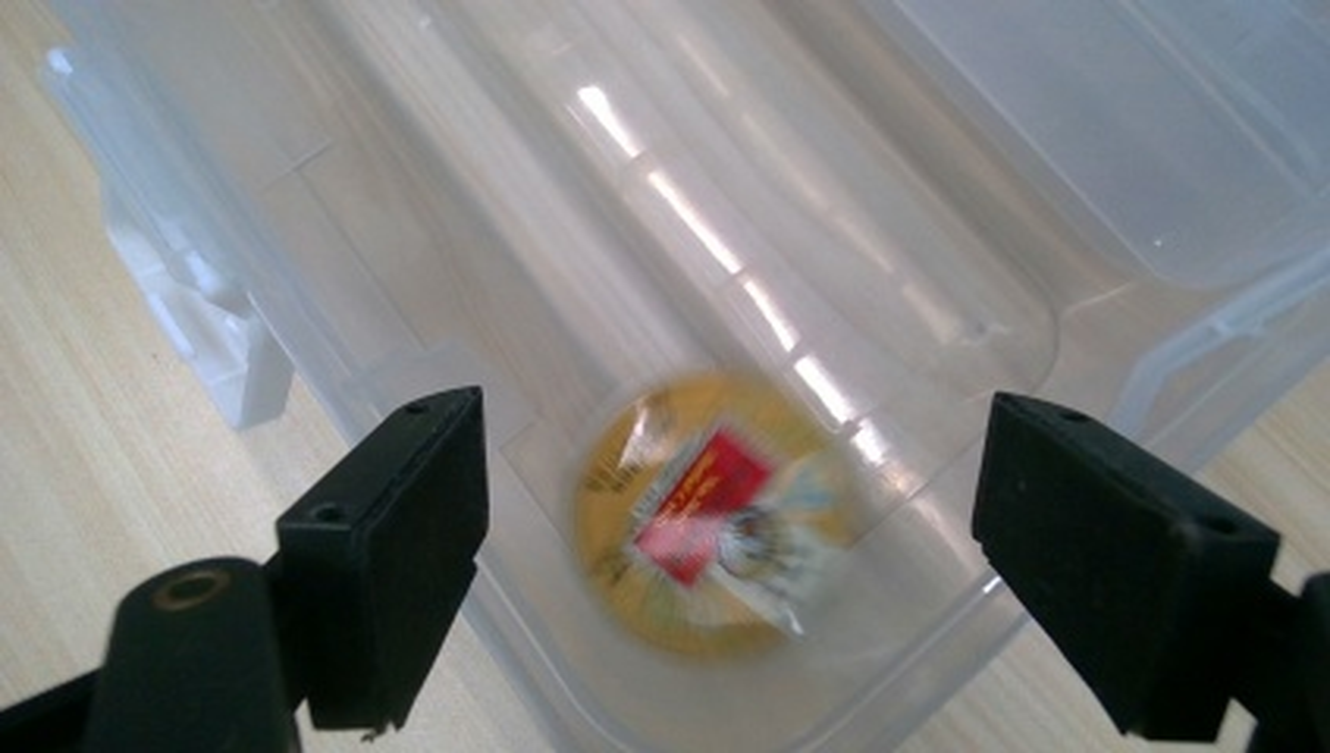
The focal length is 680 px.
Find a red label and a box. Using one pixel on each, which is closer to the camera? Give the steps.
Red label: at (726, 475), depth: about 21.1 cm
Box: at (908, 205), depth: about 23.7 cm
Depths: 21.1 < 23.7
Closer to the camera: red label
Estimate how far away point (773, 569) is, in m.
0.210
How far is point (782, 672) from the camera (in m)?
0.204
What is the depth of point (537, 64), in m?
0.247
